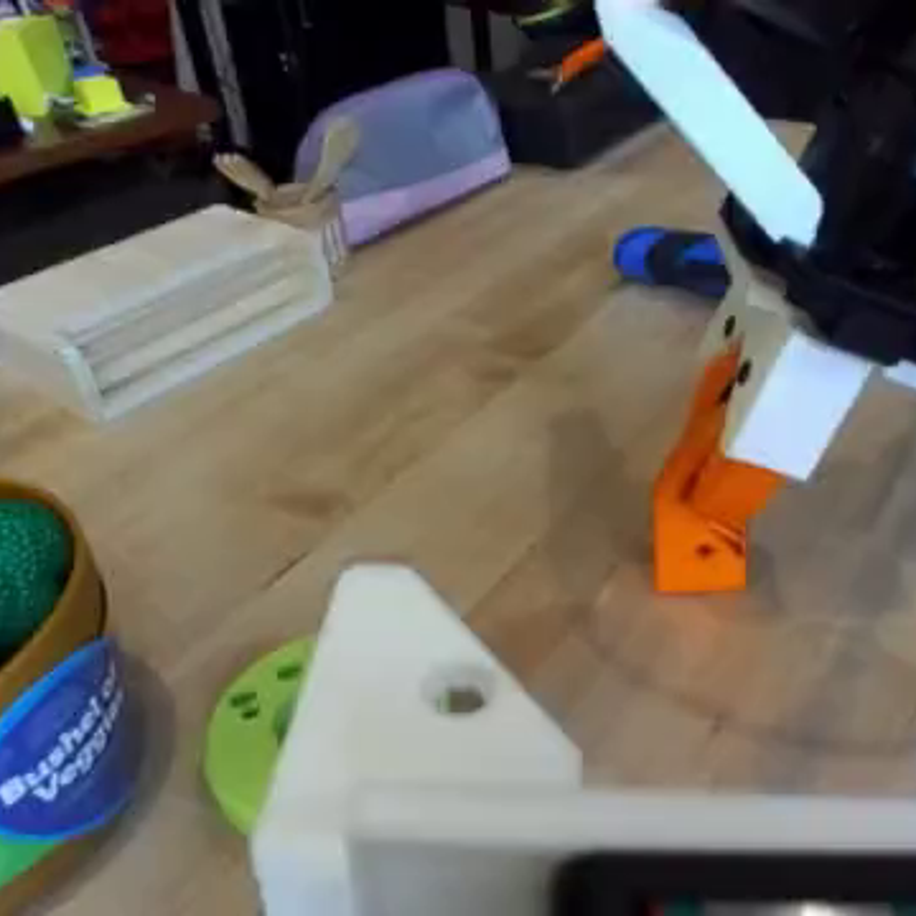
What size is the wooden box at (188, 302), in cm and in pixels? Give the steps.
True span ~ 20.4 cm
Edge pixels: (11, 371), (322, 251)
Apparent span = sqrt((322 - 11)**2 + (371 - 251)**2) = 333 px
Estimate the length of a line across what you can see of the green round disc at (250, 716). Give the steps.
True span ~ 6.2 cm
Edge pixels: (221, 806), (272, 651)
Apparent span = sqrt((272 - 221)**2 + (806 - 651)**2) = 163 px
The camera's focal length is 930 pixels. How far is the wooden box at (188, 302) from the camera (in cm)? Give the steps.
Depth = focal length * true span / apparent span = 930 * 20.4 / 333 = 57.0 cm
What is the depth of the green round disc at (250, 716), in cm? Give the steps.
Depth = focal length * true span / apparent span = 930 * 6.2 / 163 = 35.4 cm
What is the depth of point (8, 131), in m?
1.332
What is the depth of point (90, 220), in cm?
227.0
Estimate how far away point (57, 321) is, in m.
0.538
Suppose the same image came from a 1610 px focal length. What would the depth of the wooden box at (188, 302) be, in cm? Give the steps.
Depth = focal length * true span / apparent span = 1610 * 20.4 / 333 = 98.6 cm
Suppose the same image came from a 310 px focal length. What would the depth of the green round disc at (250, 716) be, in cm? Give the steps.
Depth = focal length * true span / apparent span = 310 * 6.2 / 163 = 11.8 cm
